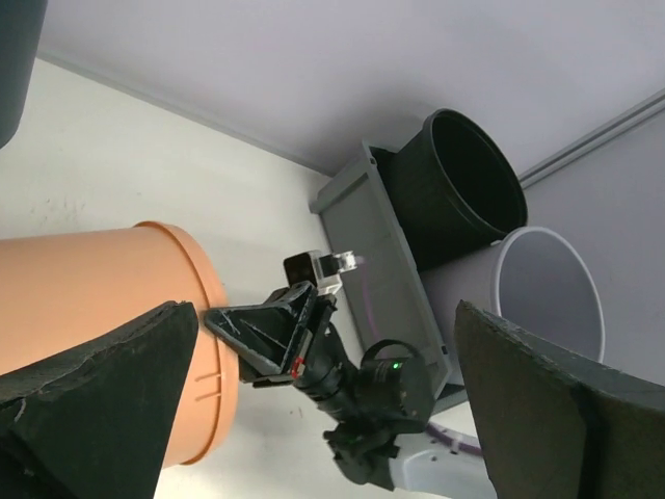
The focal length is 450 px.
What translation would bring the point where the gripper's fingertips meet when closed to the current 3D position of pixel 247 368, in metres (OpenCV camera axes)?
(-0.070, 0.083, 0.238)

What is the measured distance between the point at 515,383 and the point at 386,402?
322 millimetres

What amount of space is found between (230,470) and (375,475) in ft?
0.645

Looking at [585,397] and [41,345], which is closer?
[585,397]

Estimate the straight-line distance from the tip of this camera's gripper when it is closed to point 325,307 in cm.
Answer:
28.1

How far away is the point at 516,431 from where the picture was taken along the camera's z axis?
0.328ft

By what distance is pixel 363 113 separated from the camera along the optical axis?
82.5 cm

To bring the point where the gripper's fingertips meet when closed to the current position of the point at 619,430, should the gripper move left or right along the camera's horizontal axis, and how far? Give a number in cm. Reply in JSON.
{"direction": "right", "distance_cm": 4.5}

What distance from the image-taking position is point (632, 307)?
823mm

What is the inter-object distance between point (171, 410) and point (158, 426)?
11 millimetres

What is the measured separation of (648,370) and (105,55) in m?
1.021

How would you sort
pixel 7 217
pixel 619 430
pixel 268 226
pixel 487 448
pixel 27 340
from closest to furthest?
1. pixel 619 430
2. pixel 487 448
3. pixel 27 340
4. pixel 7 217
5. pixel 268 226

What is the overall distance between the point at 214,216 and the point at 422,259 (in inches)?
13.12

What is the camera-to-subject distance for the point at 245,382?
0.402m

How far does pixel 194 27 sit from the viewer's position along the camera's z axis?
64.0cm

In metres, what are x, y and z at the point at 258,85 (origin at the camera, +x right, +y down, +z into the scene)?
(-0.122, -0.268, 0.741)

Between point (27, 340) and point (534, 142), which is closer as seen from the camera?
point (27, 340)

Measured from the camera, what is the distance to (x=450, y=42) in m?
0.714

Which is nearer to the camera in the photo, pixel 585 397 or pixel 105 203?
pixel 585 397

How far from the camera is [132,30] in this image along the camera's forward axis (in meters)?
0.632

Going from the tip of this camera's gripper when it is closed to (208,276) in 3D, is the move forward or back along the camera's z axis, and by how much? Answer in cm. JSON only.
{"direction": "forward", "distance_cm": 22.8}

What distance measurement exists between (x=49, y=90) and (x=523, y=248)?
2.359 feet

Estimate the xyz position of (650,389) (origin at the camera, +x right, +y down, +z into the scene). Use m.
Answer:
(0.056, 0.024, 0.078)

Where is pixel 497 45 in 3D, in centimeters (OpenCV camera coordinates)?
(26.6, -32.9, 73.0)

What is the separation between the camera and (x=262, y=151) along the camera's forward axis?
2.711 ft

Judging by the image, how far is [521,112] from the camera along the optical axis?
868 millimetres

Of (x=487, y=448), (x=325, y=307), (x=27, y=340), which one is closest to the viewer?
(x=487, y=448)
